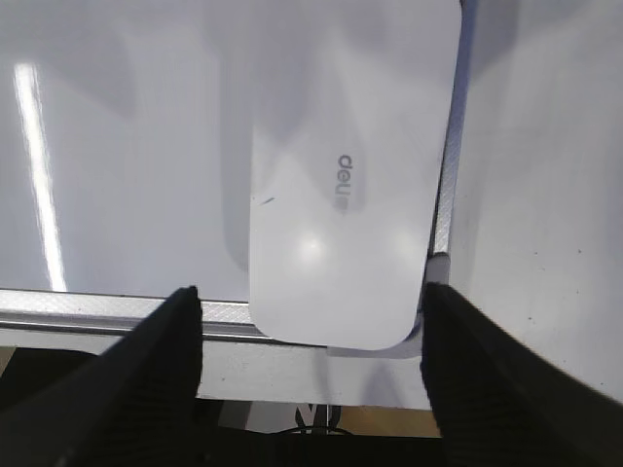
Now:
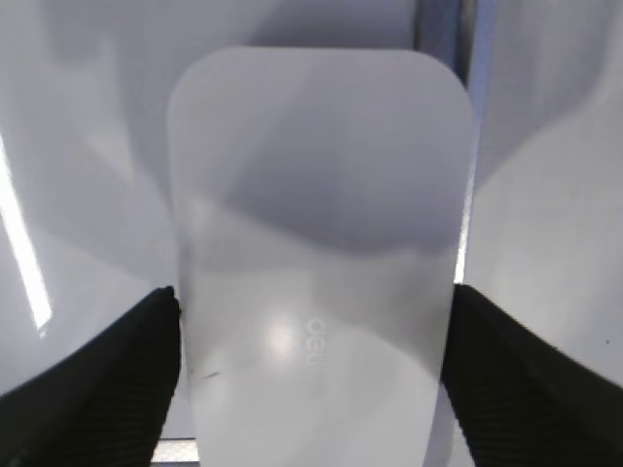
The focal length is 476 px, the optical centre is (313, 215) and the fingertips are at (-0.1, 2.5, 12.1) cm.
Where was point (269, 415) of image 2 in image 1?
[308, 228]
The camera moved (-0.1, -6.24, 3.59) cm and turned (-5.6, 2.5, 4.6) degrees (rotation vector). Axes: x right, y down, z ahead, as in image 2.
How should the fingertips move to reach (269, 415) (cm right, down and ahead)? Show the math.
Match in image 1: (308, 228)
Lens distortion: small
Corrected for the turn = (308, 228) rotated by (5.6, -2.5, -4.6) degrees = (286, 183)
Shift in y = 183 − 415 = -232 px
Pixels from centre = 183 − 215 = -32 px
Depth = (focal length × move down − pixels from centre × move ahead) / shift = (476 × (-6.24) − (-32) × 3.59) / (-232) = (-2970.24 − (-114.88)) / (-232) = -2855.36 / (-232) = 12.3 cm
Right of the camera = (x − centre x) × depth / focal length = (269 − 313) × 12.3 / 476 = -1.1 cm
Down from the camera = (y − centre y) × depth / focal length = (415 − 215) × 12.3 / 476 = 5.2 cm
Offset = (right, down, depth) − fingertips = (-1.1, 5.2, 12.3) − (-0.1, 2.5, 12.1) = (-1.0, 2.7, 0.2) cm
Between the fingers? no
